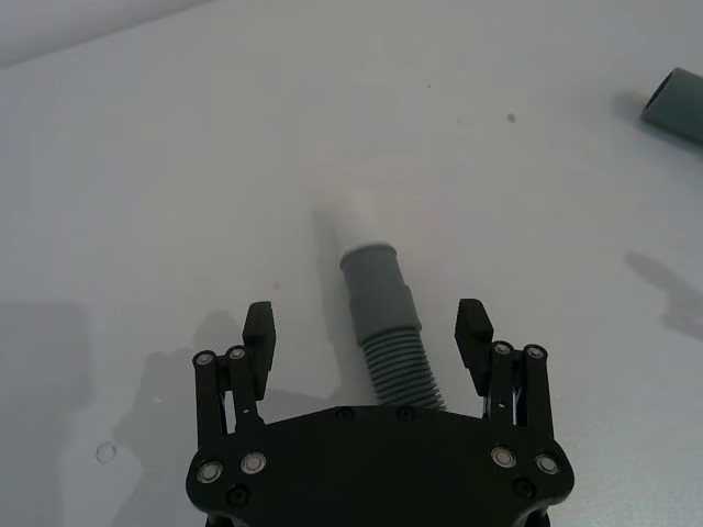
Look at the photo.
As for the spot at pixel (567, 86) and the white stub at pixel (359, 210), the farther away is the spot at pixel (567, 86).
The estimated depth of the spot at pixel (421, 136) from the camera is 26 centimeters.
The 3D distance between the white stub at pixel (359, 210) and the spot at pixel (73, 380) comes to 16 centimeters.
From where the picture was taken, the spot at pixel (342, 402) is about 20 centimeters away.
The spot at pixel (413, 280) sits 22 centimeters from the camera.
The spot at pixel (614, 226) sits 23 centimeters from the camera.
